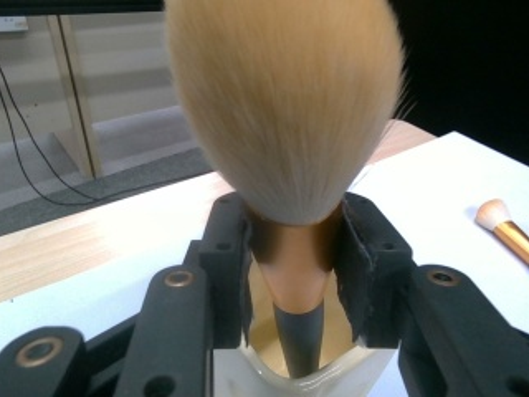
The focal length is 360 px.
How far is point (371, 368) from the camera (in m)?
0.139
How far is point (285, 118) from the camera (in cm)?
6.4
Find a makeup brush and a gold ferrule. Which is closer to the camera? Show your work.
Makeup brush: pixel (493, 219), depth ≈ 36.4 cm
Gold ferrule: pixel (291, 248), depth ≈ 9.1 cm
Compare the depths: 9.1 < 36.4
Closer: gold ferrule
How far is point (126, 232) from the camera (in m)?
0.345
